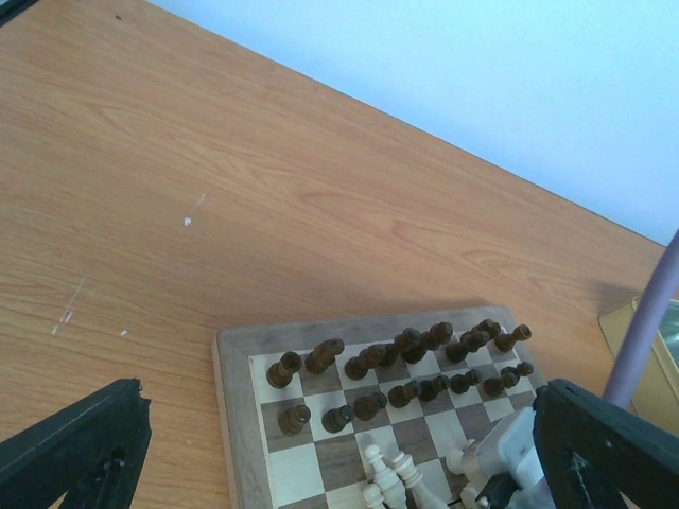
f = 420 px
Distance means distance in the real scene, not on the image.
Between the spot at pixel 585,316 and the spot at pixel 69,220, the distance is 55 centimetres.
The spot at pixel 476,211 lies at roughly 53 centimetres from the camera.
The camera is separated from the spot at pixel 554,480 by 9 centimetres.
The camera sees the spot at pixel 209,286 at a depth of 33 centimetres.
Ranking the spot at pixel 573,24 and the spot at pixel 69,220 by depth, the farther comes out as the spot at pixel 573,24.
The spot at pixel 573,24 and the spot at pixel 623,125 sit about 17 centimetres from each other.
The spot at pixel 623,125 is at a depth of 56 centimetres.
